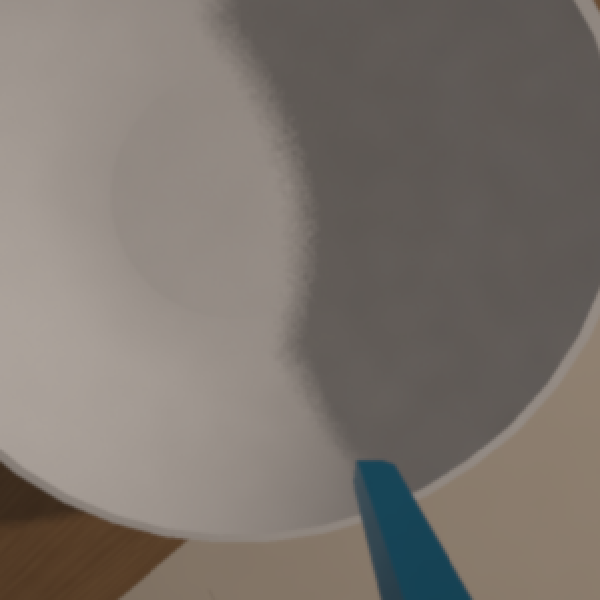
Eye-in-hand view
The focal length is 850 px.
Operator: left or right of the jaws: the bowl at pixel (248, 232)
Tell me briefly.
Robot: Looks like right.
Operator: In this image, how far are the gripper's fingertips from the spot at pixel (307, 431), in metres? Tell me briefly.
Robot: Distance is 0.165 m.
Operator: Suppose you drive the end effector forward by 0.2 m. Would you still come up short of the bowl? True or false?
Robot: False
